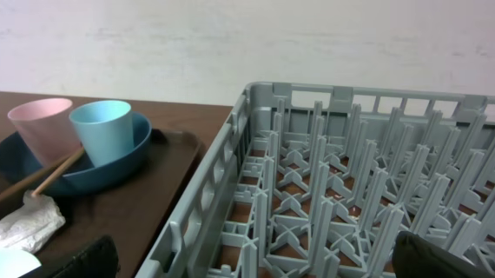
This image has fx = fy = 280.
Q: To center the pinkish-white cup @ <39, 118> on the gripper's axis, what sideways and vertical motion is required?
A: left 0.265 metres and down 0.033 metres
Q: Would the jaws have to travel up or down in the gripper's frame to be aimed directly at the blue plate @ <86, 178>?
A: down
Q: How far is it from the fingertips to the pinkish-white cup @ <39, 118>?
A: about 0.376 metres
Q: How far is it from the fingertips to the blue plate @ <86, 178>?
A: about 0.311 metres
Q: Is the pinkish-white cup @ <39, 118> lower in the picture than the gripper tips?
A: no
